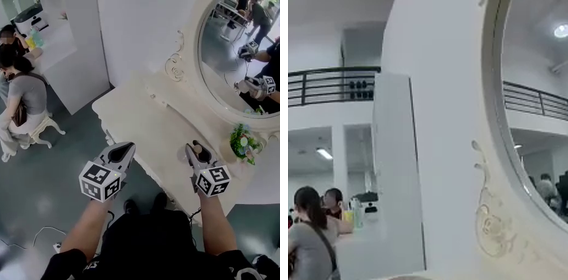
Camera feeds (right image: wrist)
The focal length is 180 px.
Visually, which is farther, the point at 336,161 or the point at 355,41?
the point at 355,41

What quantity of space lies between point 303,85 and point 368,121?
5.398 ft

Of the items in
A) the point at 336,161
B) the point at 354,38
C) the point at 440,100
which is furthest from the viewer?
the point at 354,38

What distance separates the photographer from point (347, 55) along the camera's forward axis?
447.2cm

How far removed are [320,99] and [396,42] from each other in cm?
238.0

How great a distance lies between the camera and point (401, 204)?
3.770 ft

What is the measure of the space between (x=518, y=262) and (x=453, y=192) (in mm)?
368

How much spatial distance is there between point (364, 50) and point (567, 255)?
17.740ft

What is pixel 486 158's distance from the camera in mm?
451

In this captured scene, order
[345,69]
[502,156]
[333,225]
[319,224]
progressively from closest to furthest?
[502,156], [319,224], [333,225], [345,69]

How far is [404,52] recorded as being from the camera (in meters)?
1.535

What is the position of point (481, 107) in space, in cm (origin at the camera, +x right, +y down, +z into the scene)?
(13.4, -8.6, 47.6)

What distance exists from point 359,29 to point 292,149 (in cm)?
335.1

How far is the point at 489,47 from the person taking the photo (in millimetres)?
467

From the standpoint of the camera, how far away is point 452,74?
668 mm

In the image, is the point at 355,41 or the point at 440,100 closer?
the point at 440,100

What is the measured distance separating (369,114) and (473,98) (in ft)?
10.860

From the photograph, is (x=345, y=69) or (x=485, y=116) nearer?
(x=485, y=116)

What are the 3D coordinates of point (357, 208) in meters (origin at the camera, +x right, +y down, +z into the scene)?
(-0.677, 0.626, 1.581)

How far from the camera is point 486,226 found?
1.397 ft

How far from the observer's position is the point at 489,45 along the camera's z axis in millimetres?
466

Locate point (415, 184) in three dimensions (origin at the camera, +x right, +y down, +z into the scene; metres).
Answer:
(-0.081, 0.292, 1.213)

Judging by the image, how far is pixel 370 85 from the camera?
13.022 feet
